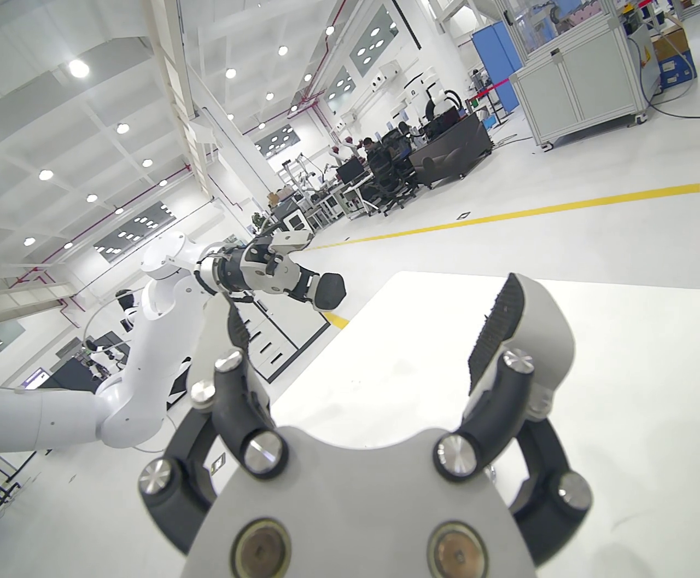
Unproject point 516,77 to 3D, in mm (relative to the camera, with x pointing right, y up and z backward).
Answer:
(1599, 2008, -2463)

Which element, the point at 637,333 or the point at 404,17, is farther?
the point at 404,17

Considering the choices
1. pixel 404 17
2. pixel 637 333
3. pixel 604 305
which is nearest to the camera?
pixel 637 333

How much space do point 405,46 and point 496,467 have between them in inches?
305.92

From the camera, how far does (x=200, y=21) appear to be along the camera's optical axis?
3.42 meters

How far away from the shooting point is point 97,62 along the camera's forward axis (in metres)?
2.86

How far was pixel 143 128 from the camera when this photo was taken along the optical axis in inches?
181.86

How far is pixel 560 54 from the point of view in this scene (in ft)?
6.79

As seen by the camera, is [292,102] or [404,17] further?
[292,102]

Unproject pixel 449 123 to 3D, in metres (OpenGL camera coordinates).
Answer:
(1.424, 2.372, -3.903)

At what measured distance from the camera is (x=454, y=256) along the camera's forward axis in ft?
7.12

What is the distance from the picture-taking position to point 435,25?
5206mm

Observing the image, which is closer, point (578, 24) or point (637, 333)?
point (637, 333)

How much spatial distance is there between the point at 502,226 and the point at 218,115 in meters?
6.00

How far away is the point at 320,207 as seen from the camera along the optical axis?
278.85 inches

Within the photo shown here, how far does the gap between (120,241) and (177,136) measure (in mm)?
2908

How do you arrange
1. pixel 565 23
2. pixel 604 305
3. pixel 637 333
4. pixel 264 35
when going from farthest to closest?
pixel 264 35 → pixel 565 23 → pixel 604 305 → pixel 637 333

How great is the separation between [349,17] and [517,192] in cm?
648.4

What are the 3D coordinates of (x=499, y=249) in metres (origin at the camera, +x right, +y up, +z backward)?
(1.032, 0.208, -1.858)

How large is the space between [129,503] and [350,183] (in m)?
6.15

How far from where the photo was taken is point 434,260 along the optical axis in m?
2.33

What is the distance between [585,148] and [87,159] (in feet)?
23.91

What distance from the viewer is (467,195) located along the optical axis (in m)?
3.13
